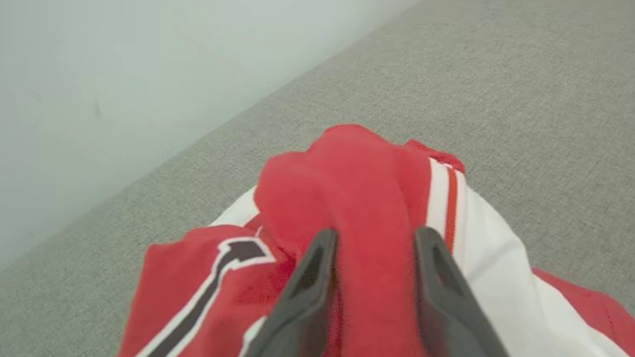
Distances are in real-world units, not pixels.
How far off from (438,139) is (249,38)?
31.9 centimetres

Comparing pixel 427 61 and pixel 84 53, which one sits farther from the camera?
pixel 84 53

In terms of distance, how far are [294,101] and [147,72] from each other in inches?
7.27

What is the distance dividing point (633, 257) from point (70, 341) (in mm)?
291

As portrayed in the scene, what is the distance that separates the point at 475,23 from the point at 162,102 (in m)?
0.34

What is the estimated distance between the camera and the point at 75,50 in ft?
1.30

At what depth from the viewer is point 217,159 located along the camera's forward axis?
30.7 cm

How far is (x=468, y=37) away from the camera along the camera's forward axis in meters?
0.37

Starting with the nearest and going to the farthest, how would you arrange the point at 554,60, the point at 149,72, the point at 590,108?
the point at 590,108, the point at 554,60, the point at 149,72

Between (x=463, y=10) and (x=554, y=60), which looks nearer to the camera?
(x=554, y=60)

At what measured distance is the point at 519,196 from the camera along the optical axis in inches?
8.57

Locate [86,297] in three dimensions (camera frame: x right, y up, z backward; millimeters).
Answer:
(-127, -67, -228)

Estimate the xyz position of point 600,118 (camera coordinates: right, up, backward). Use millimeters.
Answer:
(195, 43, -256)

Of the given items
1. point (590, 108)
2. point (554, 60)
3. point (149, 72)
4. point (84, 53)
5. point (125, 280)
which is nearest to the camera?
point (125, 280)

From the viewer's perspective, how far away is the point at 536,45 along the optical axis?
34.2 centimetres

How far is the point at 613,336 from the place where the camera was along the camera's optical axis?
5.88 inches

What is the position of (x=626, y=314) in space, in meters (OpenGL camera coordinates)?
(0.138, -0.060, -0.153)

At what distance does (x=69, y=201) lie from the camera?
1.411 feet

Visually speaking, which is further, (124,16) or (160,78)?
(160,78)

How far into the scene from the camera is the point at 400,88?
32.5 cm

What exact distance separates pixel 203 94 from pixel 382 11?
0.31 m

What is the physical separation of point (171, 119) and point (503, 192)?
0.38m

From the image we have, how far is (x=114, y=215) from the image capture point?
0.29m
